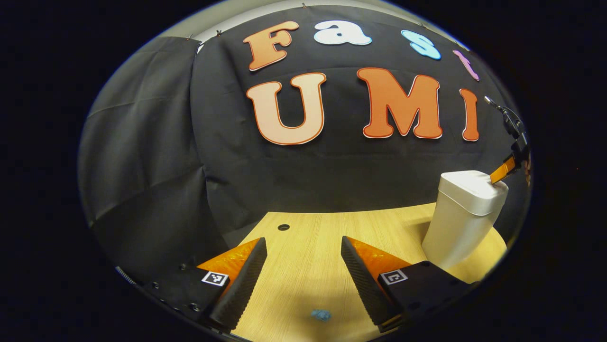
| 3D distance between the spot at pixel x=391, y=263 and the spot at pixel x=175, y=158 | 29.0 in |
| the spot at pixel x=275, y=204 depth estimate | 30.0 in |
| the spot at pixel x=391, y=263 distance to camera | 3.2 in |
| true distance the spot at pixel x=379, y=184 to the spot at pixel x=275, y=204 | 20.2 in |
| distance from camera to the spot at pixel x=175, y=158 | 18.4 in |
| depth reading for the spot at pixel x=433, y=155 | 17.1 in |
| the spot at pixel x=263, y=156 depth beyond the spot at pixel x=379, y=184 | 3.7 in |
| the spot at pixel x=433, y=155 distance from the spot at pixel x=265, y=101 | 28.9 in |
